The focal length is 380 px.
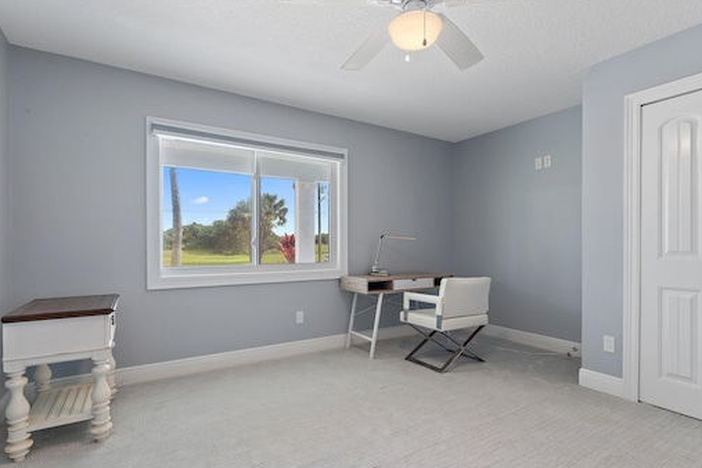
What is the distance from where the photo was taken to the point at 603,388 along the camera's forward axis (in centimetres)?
268

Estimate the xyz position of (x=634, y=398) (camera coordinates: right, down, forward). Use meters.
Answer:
(1.92, 1.11, 2.50)

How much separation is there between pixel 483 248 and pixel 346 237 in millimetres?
1758

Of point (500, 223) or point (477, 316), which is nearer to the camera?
point (477, 316)

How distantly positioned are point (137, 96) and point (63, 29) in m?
0.64

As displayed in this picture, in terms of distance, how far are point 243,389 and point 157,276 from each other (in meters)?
1.13

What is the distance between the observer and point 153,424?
2236 mm

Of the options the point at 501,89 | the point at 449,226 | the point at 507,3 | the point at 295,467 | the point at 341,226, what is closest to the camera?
the point at 295,467

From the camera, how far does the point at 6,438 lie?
2.12m

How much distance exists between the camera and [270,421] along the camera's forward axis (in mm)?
2269

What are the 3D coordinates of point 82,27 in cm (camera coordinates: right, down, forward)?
(-163, -126, 240)

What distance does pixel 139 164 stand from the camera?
118 inches

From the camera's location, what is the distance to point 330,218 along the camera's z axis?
4.07 m

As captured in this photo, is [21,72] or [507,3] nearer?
[507,3]

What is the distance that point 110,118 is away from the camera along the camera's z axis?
2.92 m

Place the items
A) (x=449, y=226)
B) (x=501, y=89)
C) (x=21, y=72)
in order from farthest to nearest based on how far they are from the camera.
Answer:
1. (x=449, y=226)
2. (x=501, y=89)
3. (x=21, y=72)

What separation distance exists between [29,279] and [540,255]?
4422 mm

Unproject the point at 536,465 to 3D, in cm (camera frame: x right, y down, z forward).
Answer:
(89, 111, 177)

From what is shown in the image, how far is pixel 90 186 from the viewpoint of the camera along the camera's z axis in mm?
2835

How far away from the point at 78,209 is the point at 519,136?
418 centimetres

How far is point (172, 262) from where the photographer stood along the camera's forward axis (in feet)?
10.5

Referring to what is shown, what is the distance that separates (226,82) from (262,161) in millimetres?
739

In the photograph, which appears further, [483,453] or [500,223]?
[500,223]
